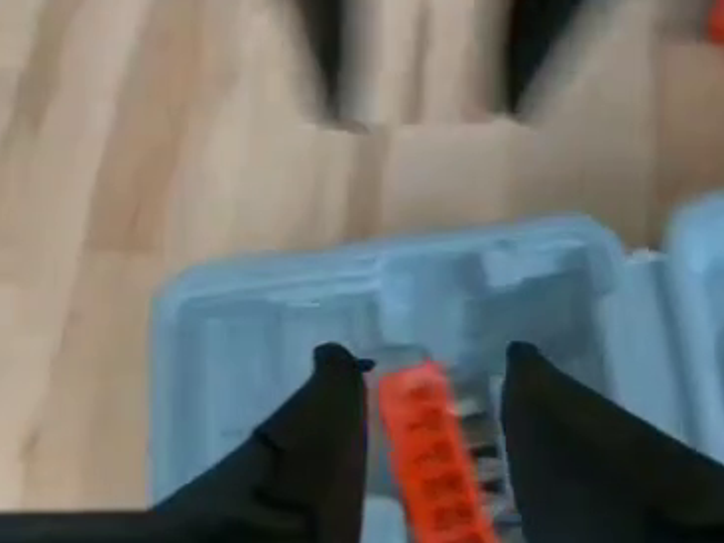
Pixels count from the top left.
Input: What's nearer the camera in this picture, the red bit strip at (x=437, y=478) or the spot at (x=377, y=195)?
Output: red bit strip at (x=437, y=478)
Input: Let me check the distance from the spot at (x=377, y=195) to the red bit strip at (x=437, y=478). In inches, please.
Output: 3
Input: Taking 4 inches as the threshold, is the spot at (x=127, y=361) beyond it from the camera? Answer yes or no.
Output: yes
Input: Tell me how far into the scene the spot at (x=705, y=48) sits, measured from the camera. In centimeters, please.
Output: 18
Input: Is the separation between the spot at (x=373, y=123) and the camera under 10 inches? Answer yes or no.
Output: yes
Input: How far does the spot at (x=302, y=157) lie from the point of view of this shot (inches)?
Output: 8
